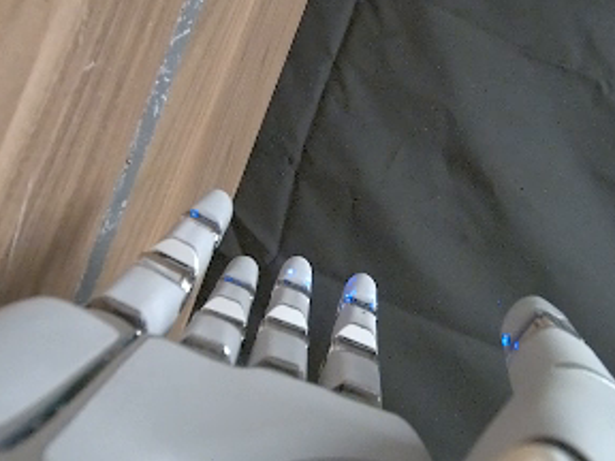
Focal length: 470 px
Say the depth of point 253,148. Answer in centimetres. About 48 centimetres.
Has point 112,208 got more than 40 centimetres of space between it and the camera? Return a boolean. False
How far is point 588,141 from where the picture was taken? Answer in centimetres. About 50 centimetres.
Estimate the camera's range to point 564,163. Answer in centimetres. About 50 centimetres.
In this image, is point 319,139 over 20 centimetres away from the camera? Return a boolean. True
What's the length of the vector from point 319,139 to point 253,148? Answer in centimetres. About 7 centimetres.
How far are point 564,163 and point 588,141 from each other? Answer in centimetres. About 3 centimetres.
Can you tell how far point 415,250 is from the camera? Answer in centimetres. About 49 centimetres.
